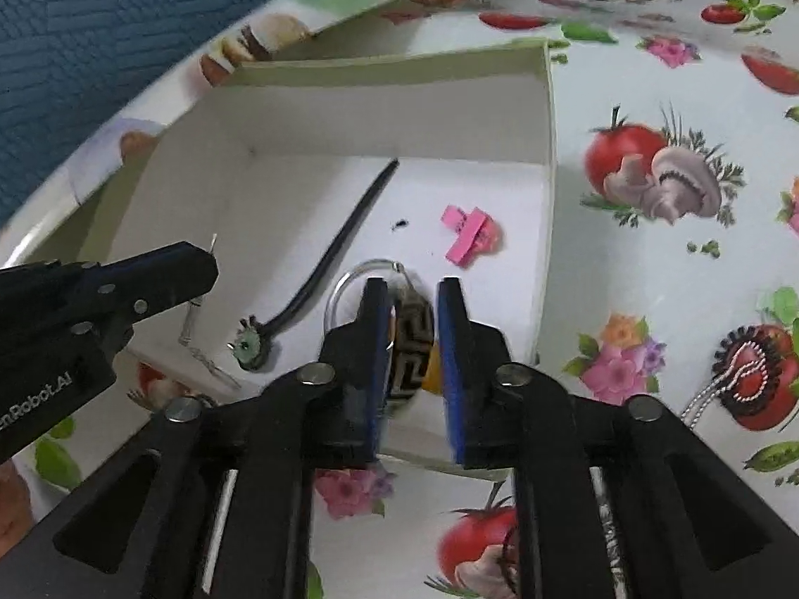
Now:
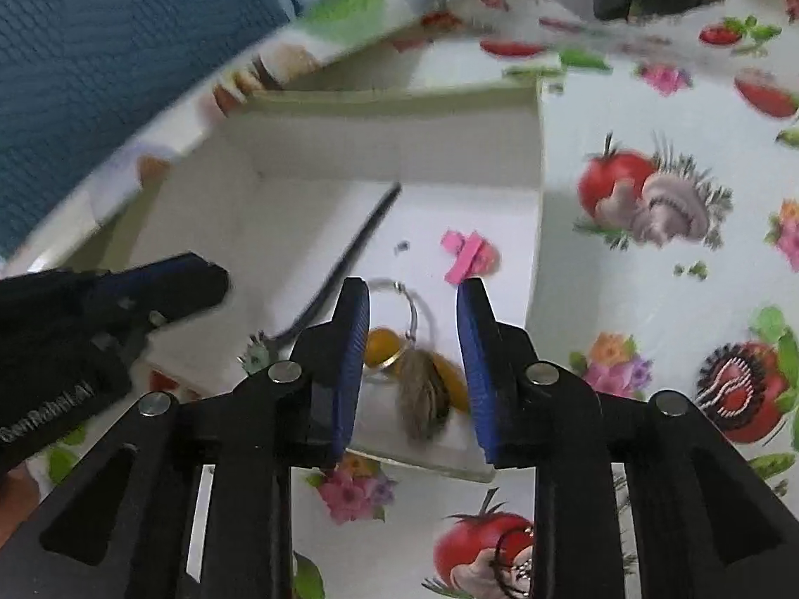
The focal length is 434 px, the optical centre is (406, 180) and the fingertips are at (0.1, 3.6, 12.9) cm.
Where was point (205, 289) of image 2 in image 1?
[199, 280]
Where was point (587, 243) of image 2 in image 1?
[595, 219]
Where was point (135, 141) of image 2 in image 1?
[119, 116]
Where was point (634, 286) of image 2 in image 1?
[645, 264]
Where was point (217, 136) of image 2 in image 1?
[204, 108]
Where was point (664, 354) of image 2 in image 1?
[678, 336]
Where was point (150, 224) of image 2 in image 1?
[134, 204]
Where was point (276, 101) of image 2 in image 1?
[266, 71]
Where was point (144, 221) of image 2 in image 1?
[129, 201]
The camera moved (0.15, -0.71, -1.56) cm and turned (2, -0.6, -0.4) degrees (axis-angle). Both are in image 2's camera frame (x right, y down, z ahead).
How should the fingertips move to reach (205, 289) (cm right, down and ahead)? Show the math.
In image 1: (199, 280)
Lens distortion: too large to triangulate
Estimated depth ≈ 15.0 cm
Right of the camera ≈ -7.7 cm
Down from the camera ≈ 4.2 cm
From the fingertips = (right, down, depth) - fingertips = (-7.7, 4.2, 15.0) - (0.1, 3.6, 12.9) = (-7.8, 0.6, 2.1) cm
Is that point where the fingertips would close? no
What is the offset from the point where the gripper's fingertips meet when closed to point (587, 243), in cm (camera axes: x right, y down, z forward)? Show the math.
In image 1: (595, 219)
Lens distortion: small
With the camera's turn undone = (595, 219) rotated by (-2, 0.6, 0.4) degrees = (601, 236)
Disparity in x = 601 - 587 = 14 px
Pixels from centre = 601 - 406 = 195 px
Depth = (focal length × move right - pixels from centre × move ahead) / disparity = (434 × 0.15 - 195 × (-1.56)) / 14 = (65.1 - (-304.2)) / 14 = 369.3 / 14 = 26.4 cm
Right of the camera ≈ 11.8 cm
Down from the camera ≈ 4.1 cm
From the fingertips = (right, down, depth) - fingertips = (11.8, 4.1, 26.4) - (0.1, 3.6, 12.9) = (11.7, 0.5, 13.5) cm
Is that point where the fingertips would close? no
